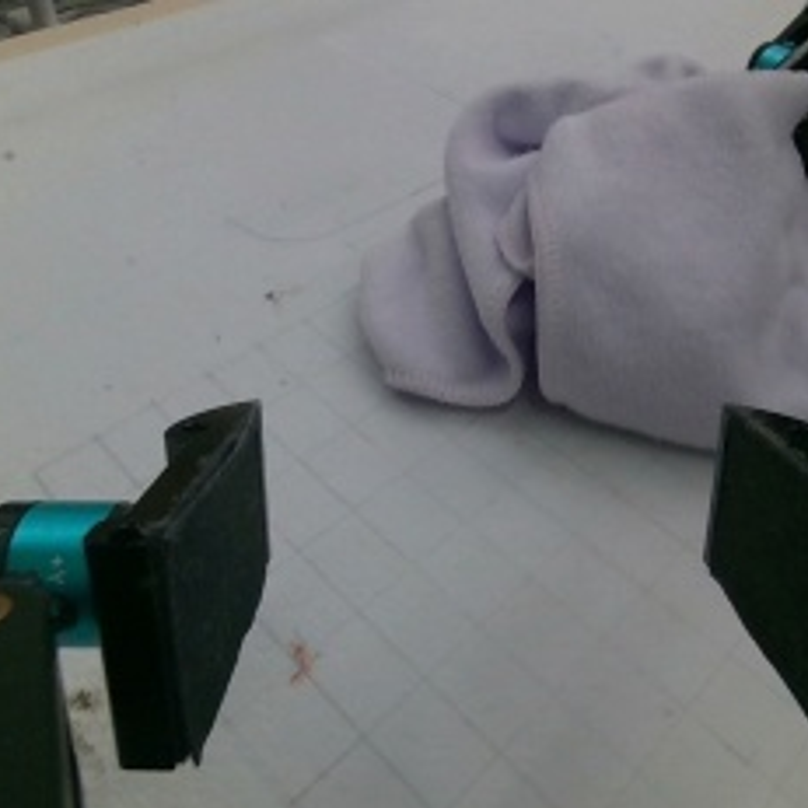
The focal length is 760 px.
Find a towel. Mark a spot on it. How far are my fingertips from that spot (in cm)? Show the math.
Where the fingertips would meet: pixel (481, 470), depth ≈ 11.4 cm
Towel: pixel (725, 264), depth ≈ 20.4 cm
Ahead = object depth − fingertip depth = 20.4 − 11.4 = 9.0 cm
Right of the fingertips ≈ 7.3 cm
Down from the fingertips ≈ -4.9 cm
Straight-line distance = √(ahead² + right² + down²) = √(9.0² + 7.3² + (-4.9)²) = 12.6 cm
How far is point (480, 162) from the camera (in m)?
0.238
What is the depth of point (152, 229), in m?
0.295
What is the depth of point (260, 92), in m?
0.378
